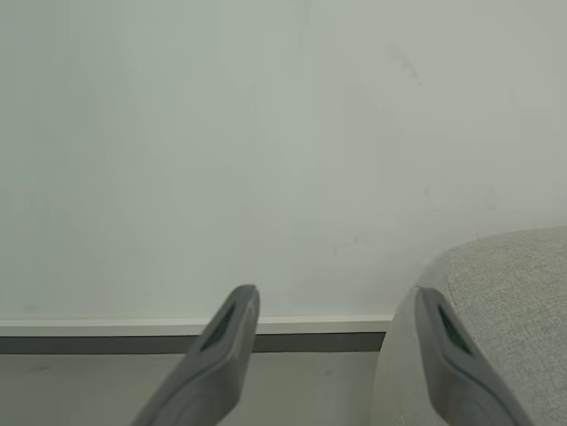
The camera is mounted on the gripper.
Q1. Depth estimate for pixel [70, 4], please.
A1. 47 cm, roughly.

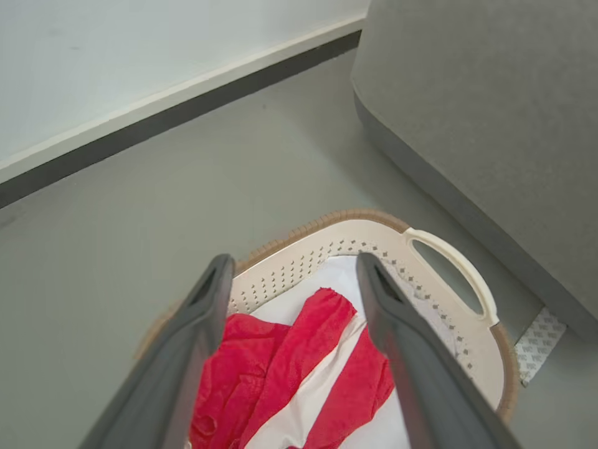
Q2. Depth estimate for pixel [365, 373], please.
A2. 28 cm, roughly.

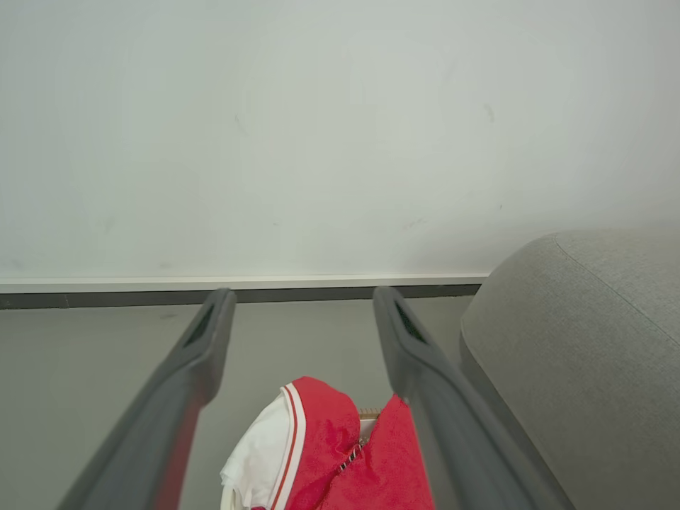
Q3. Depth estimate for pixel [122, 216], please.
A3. 55 cm, roughly.

